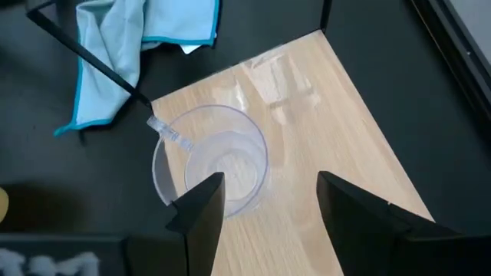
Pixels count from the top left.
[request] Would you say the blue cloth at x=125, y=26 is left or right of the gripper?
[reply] left
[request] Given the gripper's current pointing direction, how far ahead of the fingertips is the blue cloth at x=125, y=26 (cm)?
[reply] 26.6 centimeters
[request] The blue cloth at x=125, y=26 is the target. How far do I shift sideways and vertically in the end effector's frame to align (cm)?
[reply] left: 17.2 centimeters, up: 8.1 centimeters
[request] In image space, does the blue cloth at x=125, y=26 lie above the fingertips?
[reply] yes
